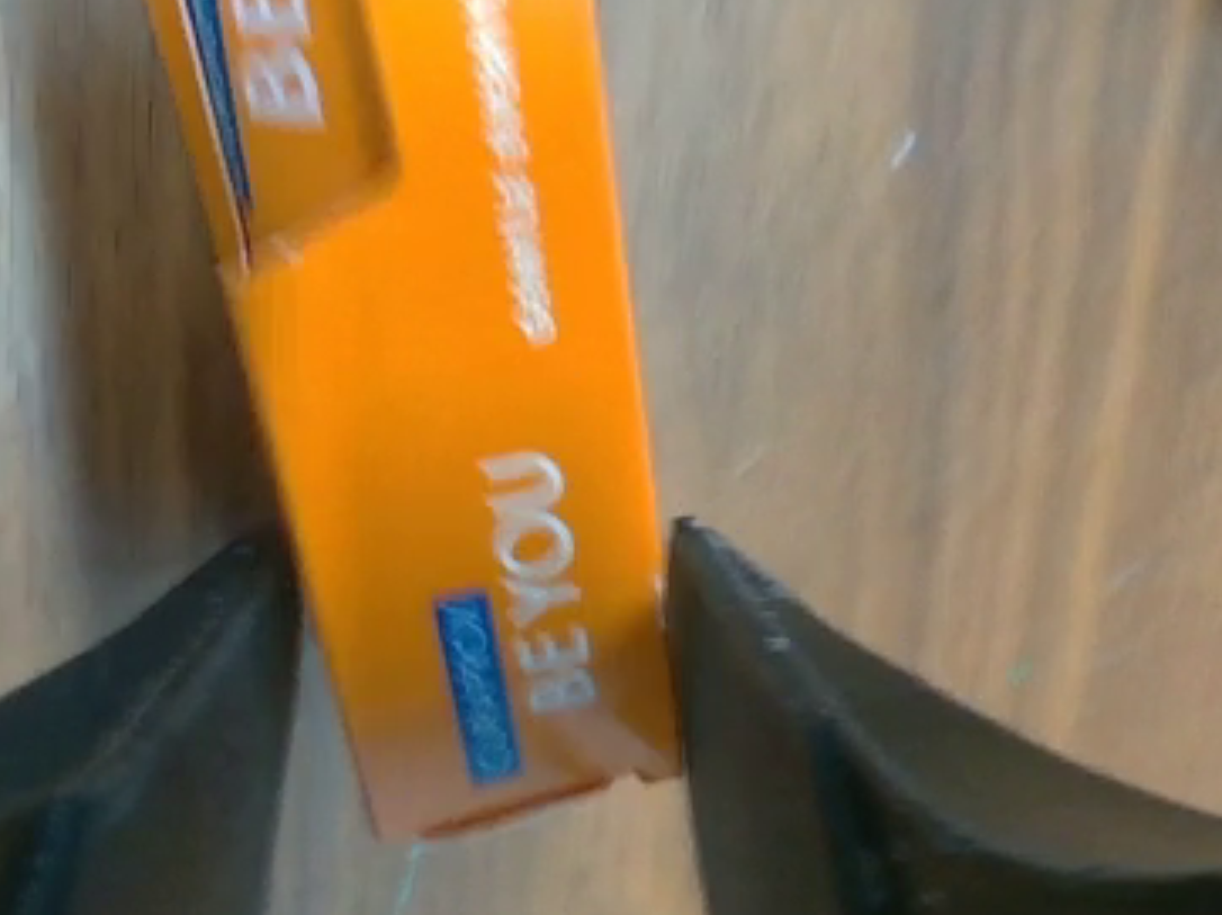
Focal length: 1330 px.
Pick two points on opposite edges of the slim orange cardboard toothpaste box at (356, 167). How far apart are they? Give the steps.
Real size ≈ 3.3 cm
Endpoints: (207, 205), (603, 106)
Size in pixels = sqrt((603 - 207)^2 + (205 - 106)^2) = 408 px
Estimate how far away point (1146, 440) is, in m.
0.180
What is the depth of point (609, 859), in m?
0.188
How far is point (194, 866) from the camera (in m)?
0.097
